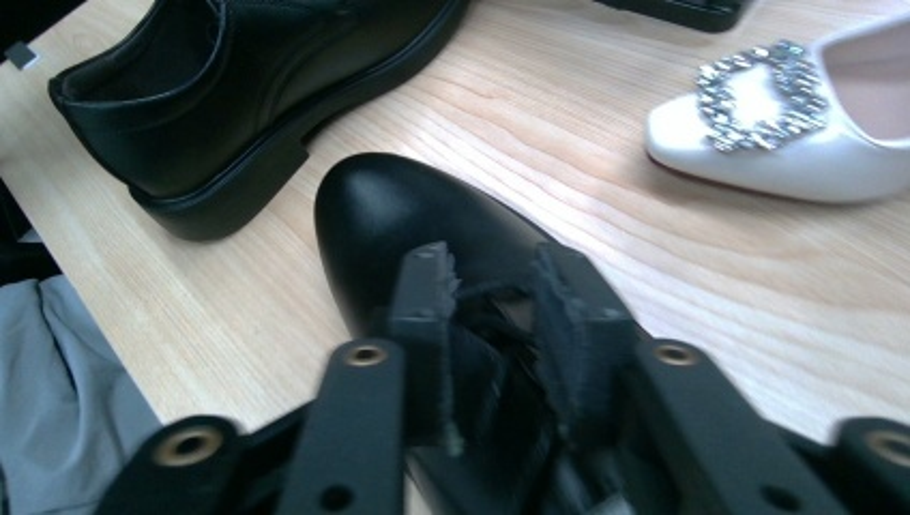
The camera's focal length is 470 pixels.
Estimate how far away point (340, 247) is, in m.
0.201
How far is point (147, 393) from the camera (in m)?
0.246
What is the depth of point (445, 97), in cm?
29.6
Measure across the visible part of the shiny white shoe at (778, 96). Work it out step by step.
Physical size ≈ 6.6 cm
Edges: (778, 43), (778, 194)
Size in the image = 194 - 43 = 151 px
